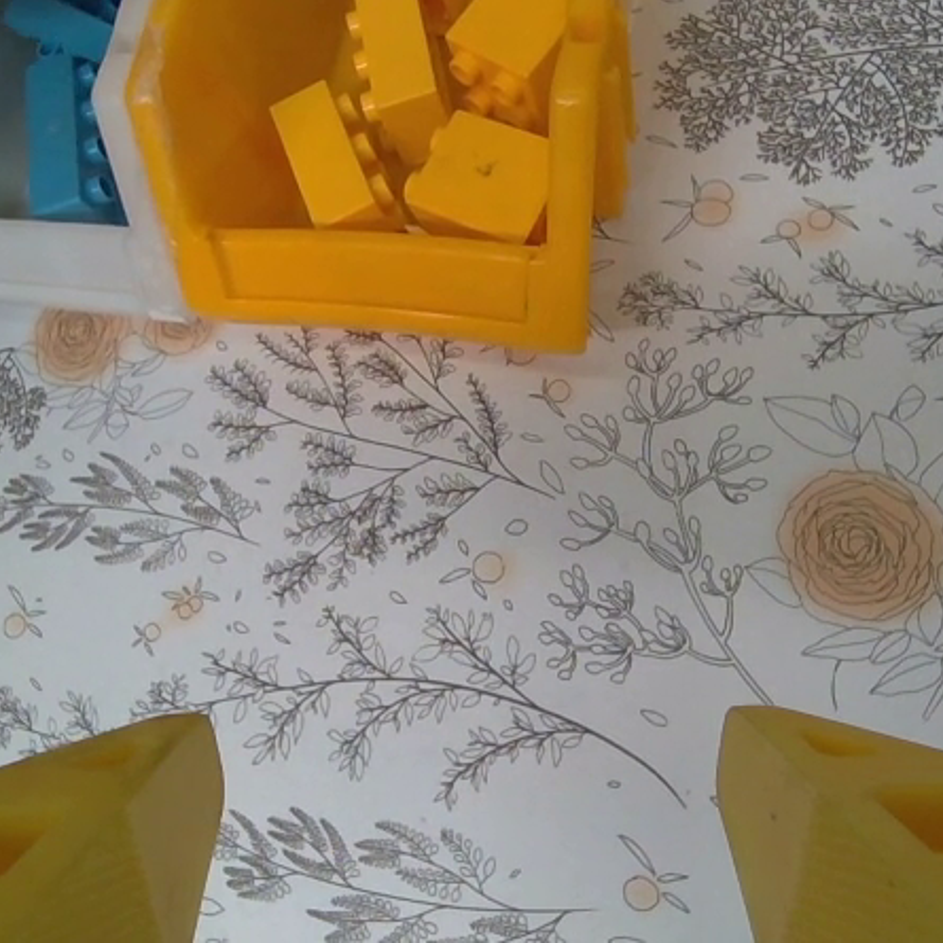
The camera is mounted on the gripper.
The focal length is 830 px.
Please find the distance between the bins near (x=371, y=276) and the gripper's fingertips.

154 mm

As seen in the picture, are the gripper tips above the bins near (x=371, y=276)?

no

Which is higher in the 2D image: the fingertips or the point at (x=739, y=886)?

the fingertips

